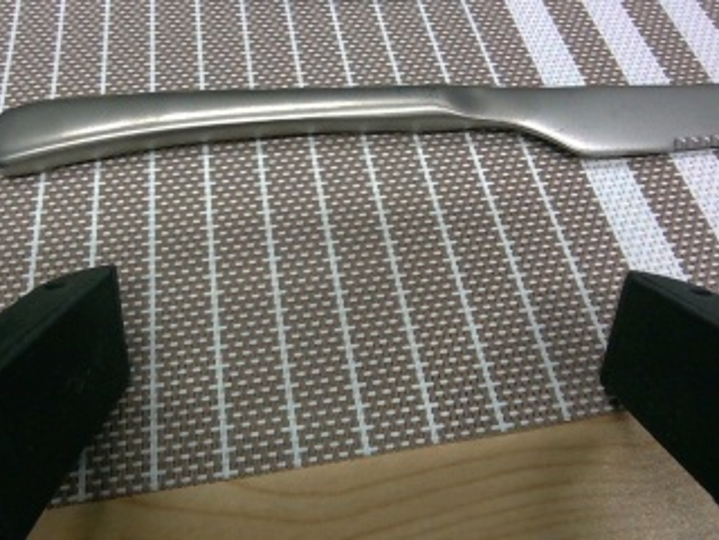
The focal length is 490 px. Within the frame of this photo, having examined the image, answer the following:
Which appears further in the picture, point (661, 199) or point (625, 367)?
point (661, 199)

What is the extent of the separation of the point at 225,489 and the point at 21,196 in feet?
0.260

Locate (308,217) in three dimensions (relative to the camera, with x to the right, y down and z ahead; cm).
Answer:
(-1.1, -1.2, 10.8)

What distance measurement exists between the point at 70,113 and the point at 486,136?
0.098 m

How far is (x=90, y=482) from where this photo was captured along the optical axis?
0.081 meters

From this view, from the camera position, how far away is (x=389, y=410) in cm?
9.1

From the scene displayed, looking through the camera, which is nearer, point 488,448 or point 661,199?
point 488,448

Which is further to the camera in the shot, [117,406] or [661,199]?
[661,199]

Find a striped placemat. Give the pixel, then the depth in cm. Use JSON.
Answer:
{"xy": [315, 295], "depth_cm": 10.0}

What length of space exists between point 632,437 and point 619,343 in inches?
0.90

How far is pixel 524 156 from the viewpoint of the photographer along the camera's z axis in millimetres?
120

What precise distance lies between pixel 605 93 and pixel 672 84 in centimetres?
2.5

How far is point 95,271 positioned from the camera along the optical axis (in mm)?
74

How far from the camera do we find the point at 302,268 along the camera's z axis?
0.102 meters

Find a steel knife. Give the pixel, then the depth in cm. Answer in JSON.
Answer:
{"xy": [383, 115], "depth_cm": 11.5}

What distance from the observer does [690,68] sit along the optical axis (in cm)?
13.8

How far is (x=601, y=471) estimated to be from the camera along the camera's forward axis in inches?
3.57

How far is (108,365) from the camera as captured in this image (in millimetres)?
73

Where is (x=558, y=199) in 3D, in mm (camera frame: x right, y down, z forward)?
(45, -16, 115)
